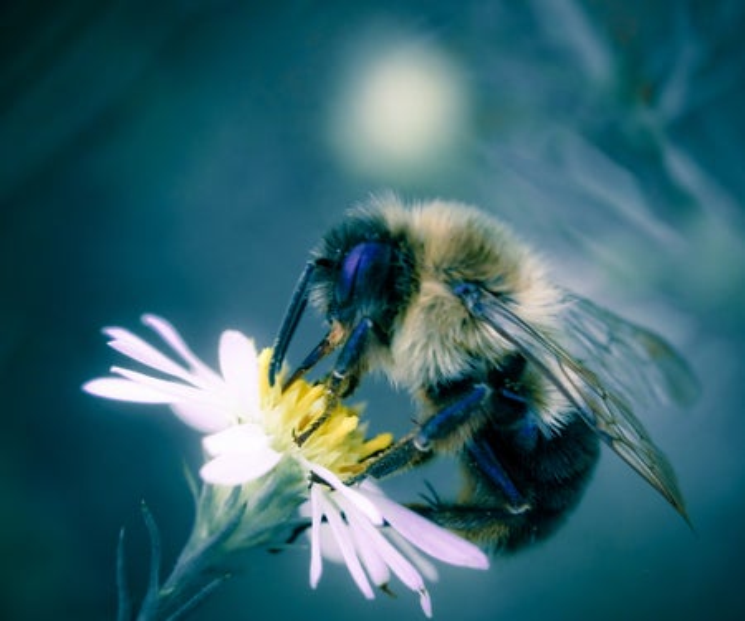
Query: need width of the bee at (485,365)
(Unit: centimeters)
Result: roughly 0.8 cm
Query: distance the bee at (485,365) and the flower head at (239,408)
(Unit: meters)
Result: roughly 0.008 m
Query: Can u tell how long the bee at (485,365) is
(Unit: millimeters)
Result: roughly 15 mm
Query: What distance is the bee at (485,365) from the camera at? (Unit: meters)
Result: roughly 0.045 m
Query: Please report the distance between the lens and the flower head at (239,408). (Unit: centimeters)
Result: roughly 4.7 cm
